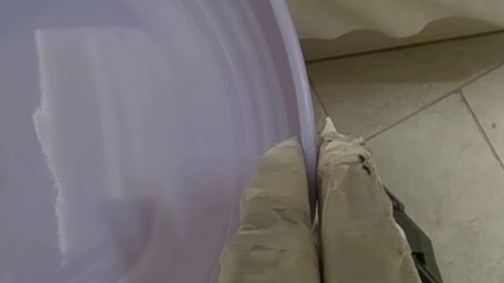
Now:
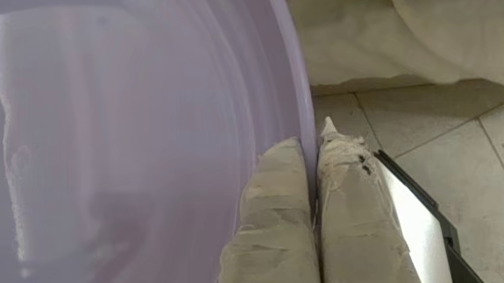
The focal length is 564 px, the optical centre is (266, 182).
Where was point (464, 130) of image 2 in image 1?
[443, 107]
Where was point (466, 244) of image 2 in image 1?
[448, 256]
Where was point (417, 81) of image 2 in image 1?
[379, 45]
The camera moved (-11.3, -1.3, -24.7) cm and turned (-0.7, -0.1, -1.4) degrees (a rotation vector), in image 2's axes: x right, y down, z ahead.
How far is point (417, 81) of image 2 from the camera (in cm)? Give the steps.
In image 1: (379, 45)
Lens distortion: small
With the camera's turn undone = (379, 45) rotated by (0.7, 0.1, 1.4) degrees = (384, 40)
Disparity in y = 40 − 81 = -41 px
Pixels from centre = 40 − 182 = -142 px
Depth = (focal length × move down − pixels from centre × move ahead) ÷ disparity = (564 × (-1.3) − (-142) × (-24.7)) ÷ (-41) = (-733.2 − 3507.4) ÷ (-41) = -4240.6 ÷ (-41) = 103.4 cm
